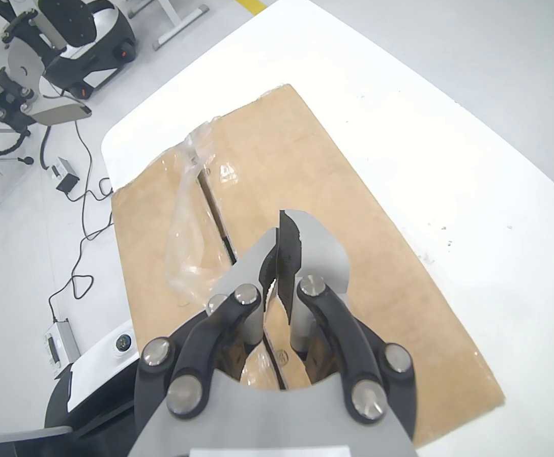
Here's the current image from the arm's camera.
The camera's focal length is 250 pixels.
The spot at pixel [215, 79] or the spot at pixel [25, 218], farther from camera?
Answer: spot at pixel [25, 218]
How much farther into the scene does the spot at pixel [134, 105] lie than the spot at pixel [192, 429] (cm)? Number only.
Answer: 151.1
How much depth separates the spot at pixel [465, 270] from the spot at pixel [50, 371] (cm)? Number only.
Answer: 85.2
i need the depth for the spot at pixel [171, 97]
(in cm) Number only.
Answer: 55.4
